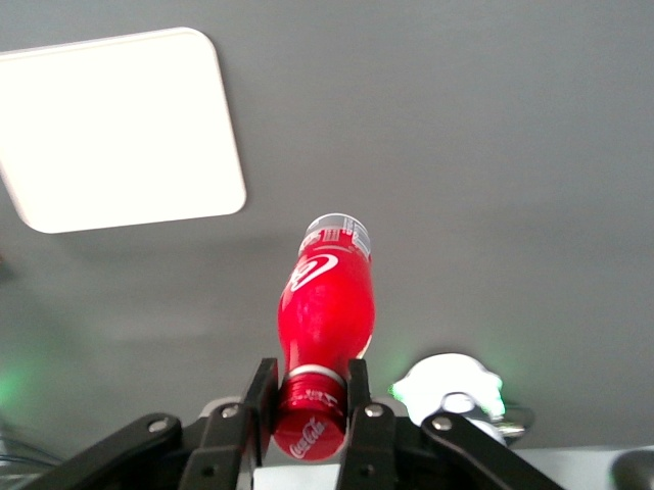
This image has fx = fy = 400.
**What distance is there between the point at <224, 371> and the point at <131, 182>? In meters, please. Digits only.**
0.375

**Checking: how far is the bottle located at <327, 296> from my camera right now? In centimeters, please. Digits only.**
16.5

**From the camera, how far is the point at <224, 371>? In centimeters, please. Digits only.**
73.7

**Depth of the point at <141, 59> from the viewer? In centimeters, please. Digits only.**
53.8

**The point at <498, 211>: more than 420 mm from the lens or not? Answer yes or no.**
Yes

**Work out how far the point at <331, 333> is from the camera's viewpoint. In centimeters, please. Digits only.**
15.5

